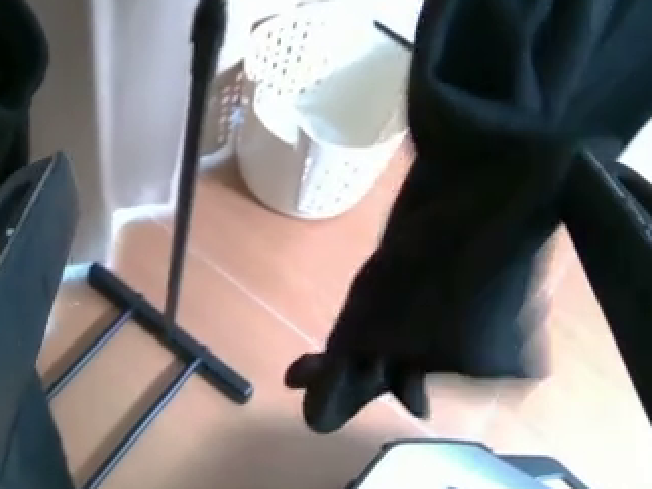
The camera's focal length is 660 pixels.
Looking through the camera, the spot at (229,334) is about 133.1 centimeters away.
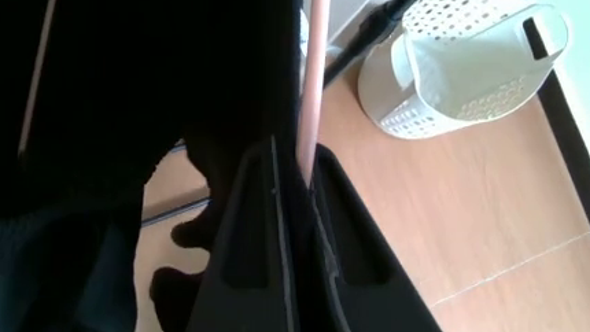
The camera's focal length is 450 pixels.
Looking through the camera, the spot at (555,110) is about 155.2 centimeters away.
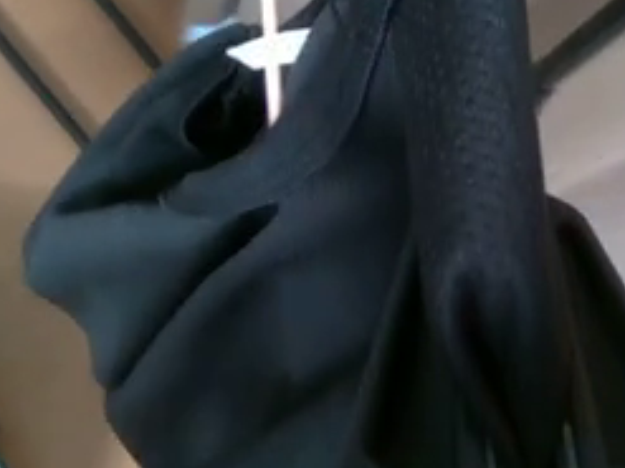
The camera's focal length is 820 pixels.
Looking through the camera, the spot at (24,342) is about 120.8 centimeters away.
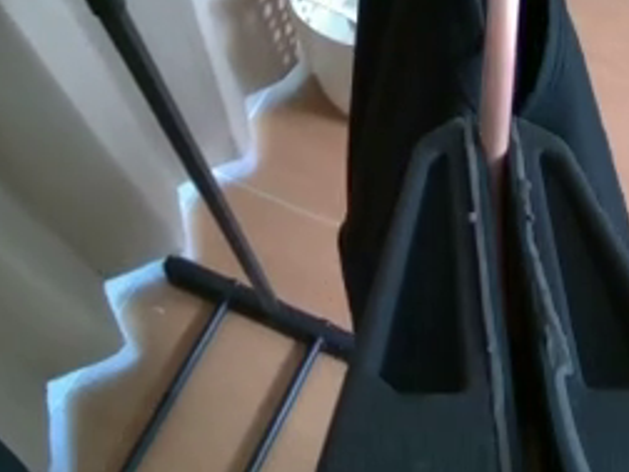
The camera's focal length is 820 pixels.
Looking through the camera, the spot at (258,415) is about 125.9 centimeters away.
